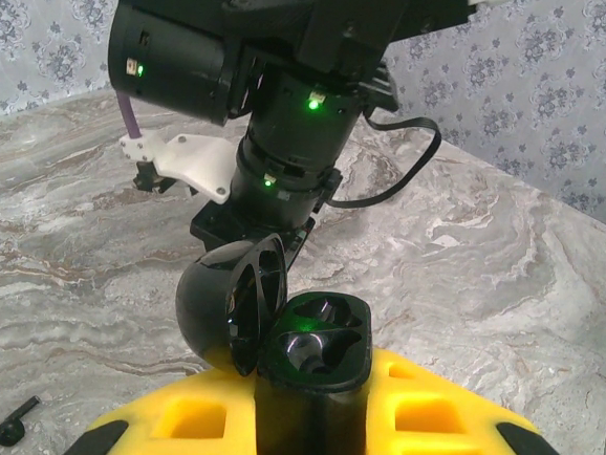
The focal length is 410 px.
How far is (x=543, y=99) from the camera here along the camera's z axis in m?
0.63

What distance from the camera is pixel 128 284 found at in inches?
14.47

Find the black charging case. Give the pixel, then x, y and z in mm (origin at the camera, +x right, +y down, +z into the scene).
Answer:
(315, 340), at (2, 22, 81)

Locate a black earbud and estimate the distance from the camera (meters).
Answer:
[16, 423], 0.268 meters

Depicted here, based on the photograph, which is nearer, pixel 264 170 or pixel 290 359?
pixel 290 359

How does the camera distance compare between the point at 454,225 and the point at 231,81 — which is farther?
the point at 454,225

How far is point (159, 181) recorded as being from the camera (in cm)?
27.8

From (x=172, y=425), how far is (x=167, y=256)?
1.153 feet

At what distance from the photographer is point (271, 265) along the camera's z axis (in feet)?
0.29

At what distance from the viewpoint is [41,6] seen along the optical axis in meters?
0.50

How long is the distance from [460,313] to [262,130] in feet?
0.98

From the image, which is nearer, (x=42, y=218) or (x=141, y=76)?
(x=141, y=76)

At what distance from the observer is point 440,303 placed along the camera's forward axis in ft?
1.38

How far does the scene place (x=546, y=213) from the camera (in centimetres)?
57.6

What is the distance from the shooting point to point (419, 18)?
0.17 metres

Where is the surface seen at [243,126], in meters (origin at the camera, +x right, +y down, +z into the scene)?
(-0.085, -0.145, 0.589)

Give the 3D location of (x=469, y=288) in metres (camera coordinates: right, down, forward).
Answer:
(0.179, 0.066, 0.442)

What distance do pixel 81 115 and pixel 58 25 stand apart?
0.390 feet

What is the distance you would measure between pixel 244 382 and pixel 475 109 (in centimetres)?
73.0
